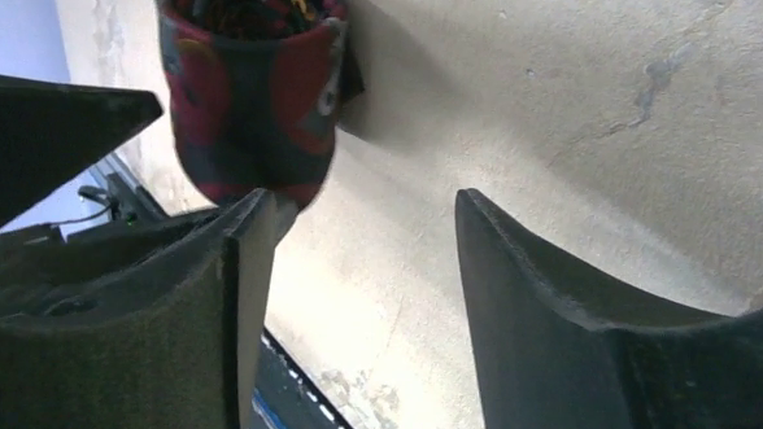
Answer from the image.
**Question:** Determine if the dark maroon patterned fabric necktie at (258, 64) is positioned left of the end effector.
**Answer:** Yes

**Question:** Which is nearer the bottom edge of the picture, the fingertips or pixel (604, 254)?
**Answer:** Pixel (604, 254) is closer to the bottom edge than the fingertips.

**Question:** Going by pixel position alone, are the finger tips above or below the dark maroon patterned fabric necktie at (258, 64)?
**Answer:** In the frame, the finger tips are below the dark maroon patterned fabric necktie at (258, 64).

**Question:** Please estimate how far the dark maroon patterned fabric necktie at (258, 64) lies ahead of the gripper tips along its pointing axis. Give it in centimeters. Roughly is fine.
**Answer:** 4cm along the approach axis.

